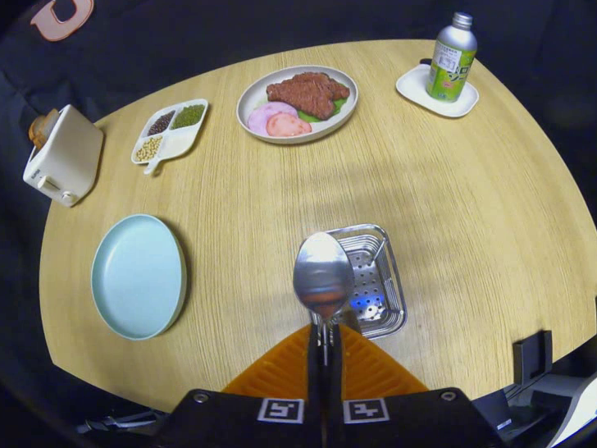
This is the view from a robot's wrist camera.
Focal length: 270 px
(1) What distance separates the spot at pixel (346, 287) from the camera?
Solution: 14.6 cm
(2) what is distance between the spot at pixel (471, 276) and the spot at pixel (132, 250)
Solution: 48.0 cm
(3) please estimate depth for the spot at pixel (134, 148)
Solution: 49.4 cm
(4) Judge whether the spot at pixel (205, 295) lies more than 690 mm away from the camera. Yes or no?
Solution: no
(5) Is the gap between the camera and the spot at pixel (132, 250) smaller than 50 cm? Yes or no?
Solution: yes
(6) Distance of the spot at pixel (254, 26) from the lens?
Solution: 45.5 cm
